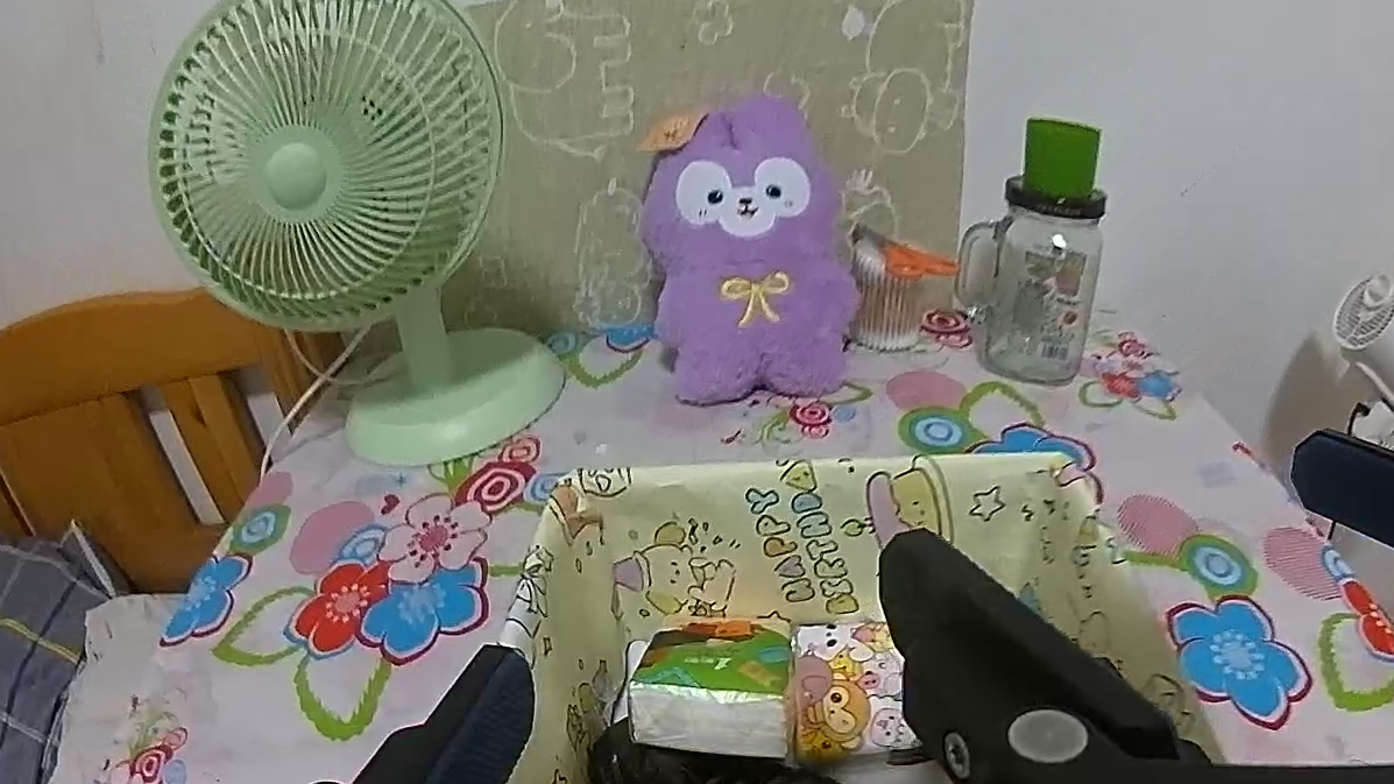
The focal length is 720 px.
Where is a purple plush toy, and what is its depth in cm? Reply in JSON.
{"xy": [759, 298], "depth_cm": 45.2}
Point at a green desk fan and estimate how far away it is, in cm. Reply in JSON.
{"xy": [326, 136], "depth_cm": 26.9}
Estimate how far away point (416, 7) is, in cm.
26.2
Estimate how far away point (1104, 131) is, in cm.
53.1
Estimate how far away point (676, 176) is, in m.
0.462
